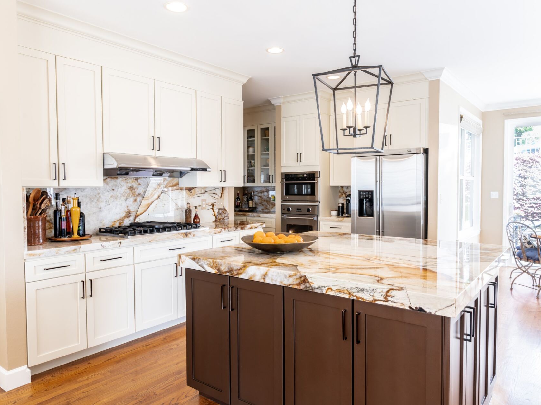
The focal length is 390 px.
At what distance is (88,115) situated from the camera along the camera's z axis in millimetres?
3222

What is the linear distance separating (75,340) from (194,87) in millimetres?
2615

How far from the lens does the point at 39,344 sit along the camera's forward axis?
8.98 feet

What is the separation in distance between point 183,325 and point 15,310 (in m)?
1.56

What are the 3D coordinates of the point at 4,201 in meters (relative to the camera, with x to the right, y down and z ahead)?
(-1.74, -0.01, 2.56)

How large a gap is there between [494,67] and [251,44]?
2777 mm

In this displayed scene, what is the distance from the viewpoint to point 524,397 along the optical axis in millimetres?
2416

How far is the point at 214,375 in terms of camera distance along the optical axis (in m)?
2.25

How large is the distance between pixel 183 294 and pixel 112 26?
2.43m

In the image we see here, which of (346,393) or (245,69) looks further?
(245,69)

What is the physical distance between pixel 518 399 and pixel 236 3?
10.6ft

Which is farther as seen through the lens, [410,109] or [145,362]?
[410,109]

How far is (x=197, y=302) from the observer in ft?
7.62

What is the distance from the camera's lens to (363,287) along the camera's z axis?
1.60 metres

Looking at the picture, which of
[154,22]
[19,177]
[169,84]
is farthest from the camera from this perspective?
[169,84]

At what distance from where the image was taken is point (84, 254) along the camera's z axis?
295cm

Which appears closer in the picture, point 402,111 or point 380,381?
point 380,381

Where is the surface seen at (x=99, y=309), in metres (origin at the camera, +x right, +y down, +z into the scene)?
(-1.34, 0.84, 3.07)

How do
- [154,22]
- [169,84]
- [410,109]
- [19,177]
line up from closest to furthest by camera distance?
[19,177] < [154,22] < [169,84] < [410,109]

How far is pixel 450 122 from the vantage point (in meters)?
4.75

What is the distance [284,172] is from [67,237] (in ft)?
10.5

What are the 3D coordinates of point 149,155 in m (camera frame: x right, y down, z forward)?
(-1.13, -0.44, 3.65)

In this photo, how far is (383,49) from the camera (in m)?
3.69
